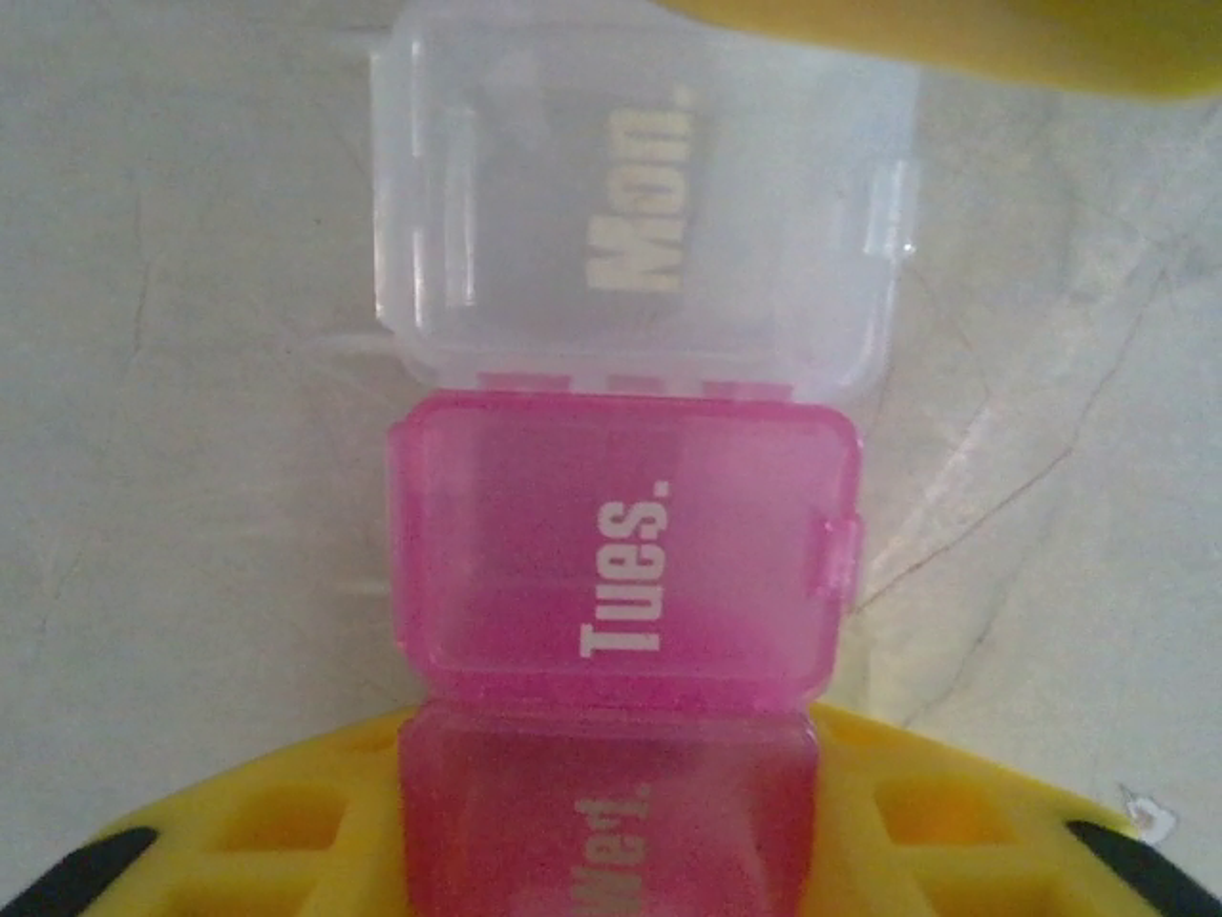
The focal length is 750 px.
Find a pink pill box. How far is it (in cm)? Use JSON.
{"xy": [621, 553], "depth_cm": 6.3}
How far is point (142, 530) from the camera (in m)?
0.087
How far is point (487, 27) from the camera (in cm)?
7.0
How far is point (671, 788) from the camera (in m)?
0.069
